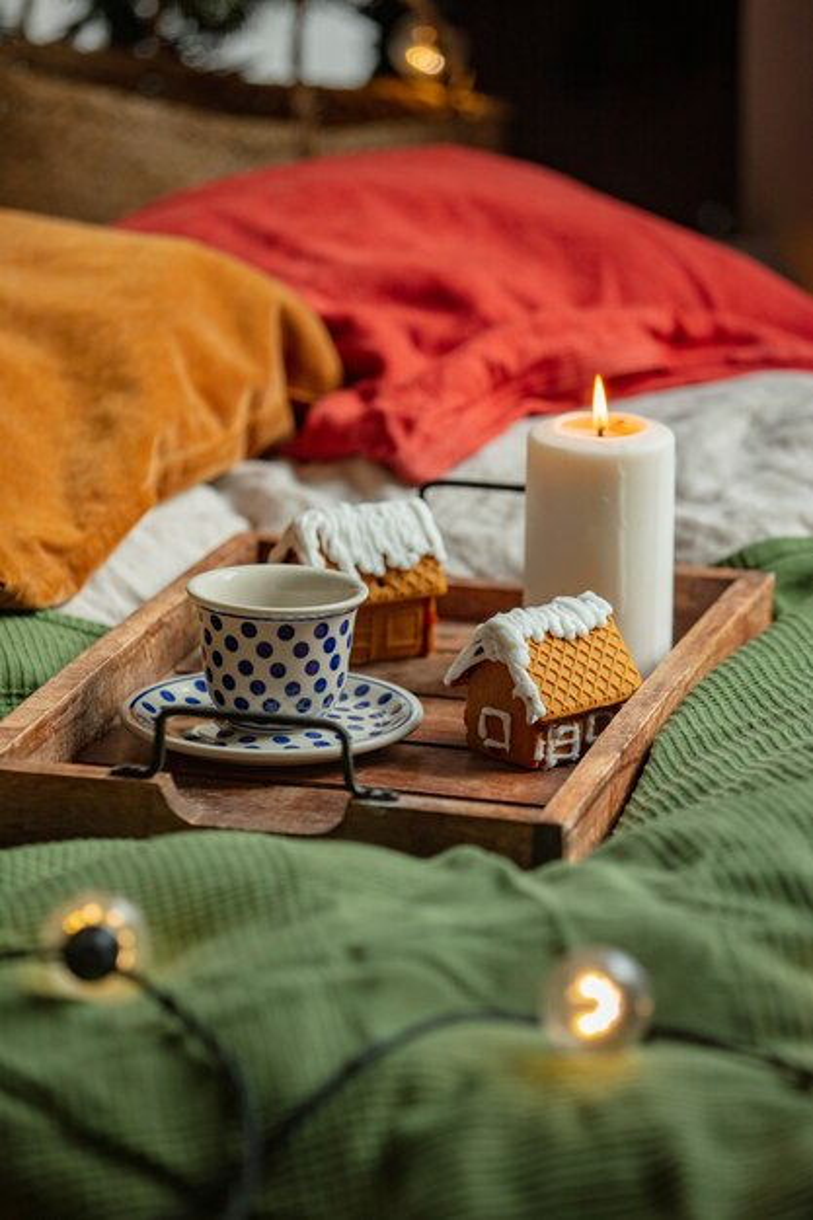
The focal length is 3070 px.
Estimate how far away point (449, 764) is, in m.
1.541
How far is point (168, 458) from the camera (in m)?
2.002
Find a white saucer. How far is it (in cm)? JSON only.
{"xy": [273, 745], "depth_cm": 151.3}
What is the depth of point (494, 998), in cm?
126.3
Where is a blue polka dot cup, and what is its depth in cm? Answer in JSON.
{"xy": [275, 636], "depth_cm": 151.2}
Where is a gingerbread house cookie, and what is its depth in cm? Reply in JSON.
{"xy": [544, 681], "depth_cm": 151.8}
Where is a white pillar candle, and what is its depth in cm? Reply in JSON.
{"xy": [605, 521], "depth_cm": 166.8}
